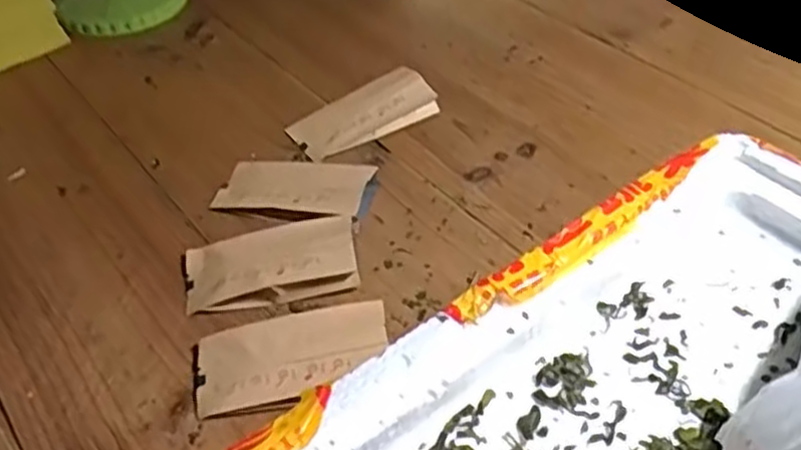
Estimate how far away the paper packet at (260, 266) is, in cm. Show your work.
Edge pixels: (186, 293), (355, 252)
True span ≈ 10.8 cm
Apparent span = sqrt((355 - 186)^2 + (293 - 252)^2) = 174 px
Focal length ≈ 770 px
Depth = focal length * true span / apparent span = 770 * 10.8 / 174 = 47.8 cm
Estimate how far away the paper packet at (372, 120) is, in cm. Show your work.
Edge pixels: (300, 146), (428, 83)
True span ≈ 11.0 cm
Apparent span = sqrt((428 - 300)^2 + (146 - 83)^2) = 143 px
Depth = focal length * true span / apparent span = 770 * 11.0 / 143 = 59.2 cm
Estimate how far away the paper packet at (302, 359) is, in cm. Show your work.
Edge pixels: (197, 379), (387, 336)
True span ≈ 10.9 cm
Apparent span = sqrt((387 - 197)^2 + (379 - 336)^2) = 195 px
Depth = focal length * true span / apparent span = 770 * 10.9 / 195 = 43.0 cm
